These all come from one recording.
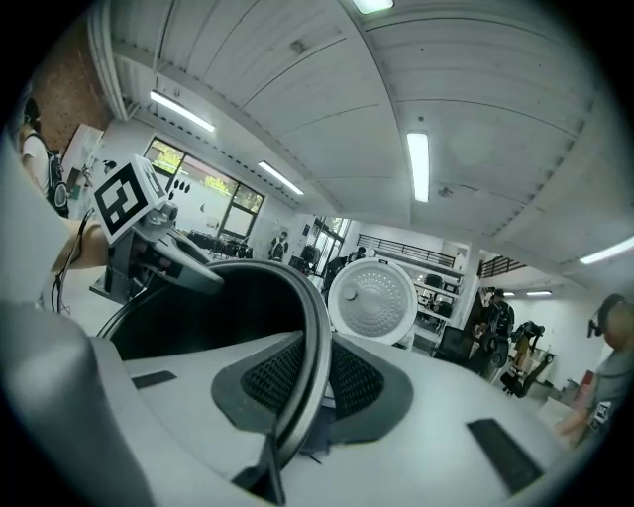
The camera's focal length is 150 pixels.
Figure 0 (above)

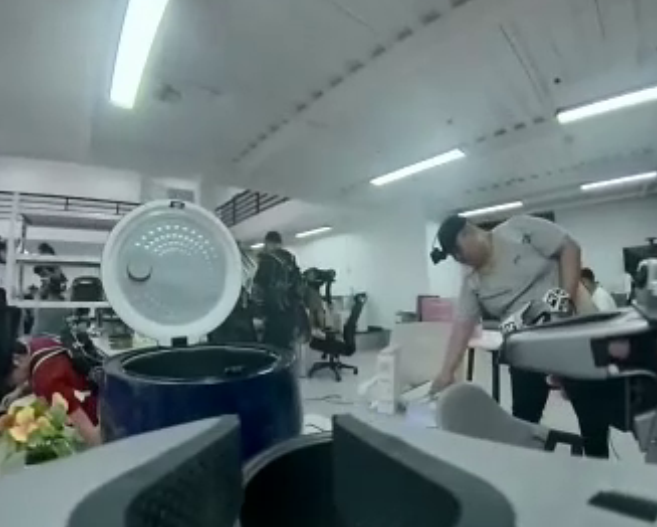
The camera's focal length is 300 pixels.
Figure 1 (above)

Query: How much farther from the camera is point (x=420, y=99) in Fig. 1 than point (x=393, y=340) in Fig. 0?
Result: 2.42 m
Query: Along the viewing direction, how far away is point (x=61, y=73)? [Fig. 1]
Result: Approx. 1.56 m
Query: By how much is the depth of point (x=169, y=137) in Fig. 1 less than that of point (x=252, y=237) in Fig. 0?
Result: 1.05 m
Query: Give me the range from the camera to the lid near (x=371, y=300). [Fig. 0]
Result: Approx. 0.42 m
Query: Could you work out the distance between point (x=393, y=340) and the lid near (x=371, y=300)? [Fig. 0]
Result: Approx. 0.13 m
